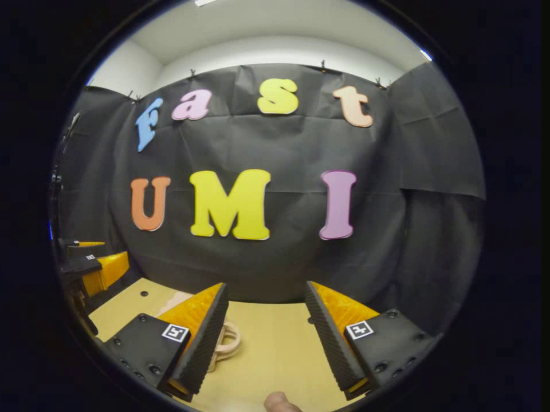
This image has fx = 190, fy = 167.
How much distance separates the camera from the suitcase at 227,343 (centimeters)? 48.5 cm.
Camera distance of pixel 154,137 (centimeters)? 87.5 cm.
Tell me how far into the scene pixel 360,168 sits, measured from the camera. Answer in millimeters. 811 mm.
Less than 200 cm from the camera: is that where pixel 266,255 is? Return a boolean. True
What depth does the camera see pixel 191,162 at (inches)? 33.0 in.
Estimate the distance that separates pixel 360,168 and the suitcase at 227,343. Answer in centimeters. 101.0 cm.
